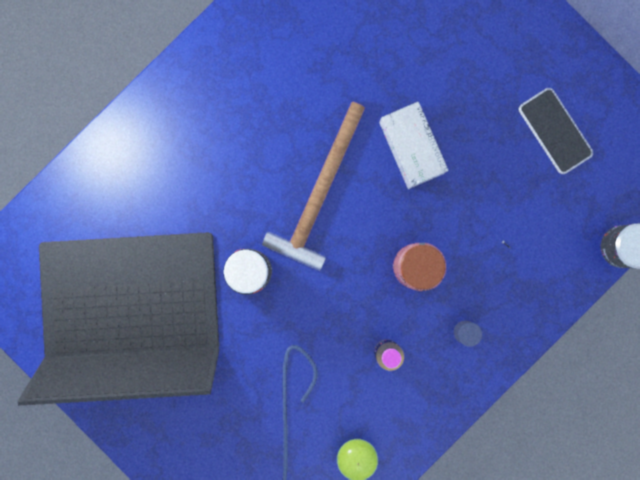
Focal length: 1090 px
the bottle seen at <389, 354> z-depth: 1.78m
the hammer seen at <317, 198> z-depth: 1.89m
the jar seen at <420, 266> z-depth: 1.77m
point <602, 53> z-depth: 1.92m
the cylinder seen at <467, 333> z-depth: 1.84m
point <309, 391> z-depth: 1.90m
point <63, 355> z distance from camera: 1.90m
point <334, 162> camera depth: 1.89m
